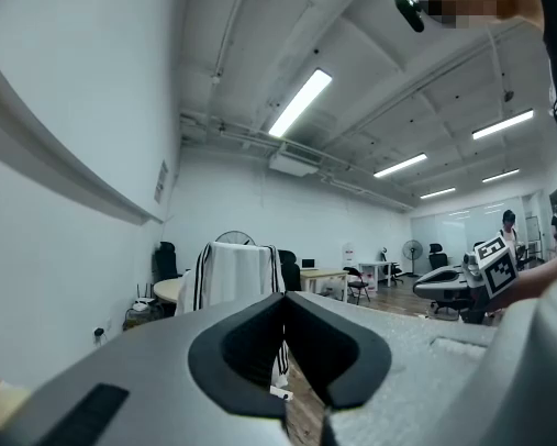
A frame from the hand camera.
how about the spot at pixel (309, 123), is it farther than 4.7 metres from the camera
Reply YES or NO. NO
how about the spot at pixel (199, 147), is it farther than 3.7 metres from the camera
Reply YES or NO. NO
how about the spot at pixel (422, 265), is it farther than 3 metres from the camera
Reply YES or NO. YES
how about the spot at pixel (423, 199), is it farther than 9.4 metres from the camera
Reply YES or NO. NO
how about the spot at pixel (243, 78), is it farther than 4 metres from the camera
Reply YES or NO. NO
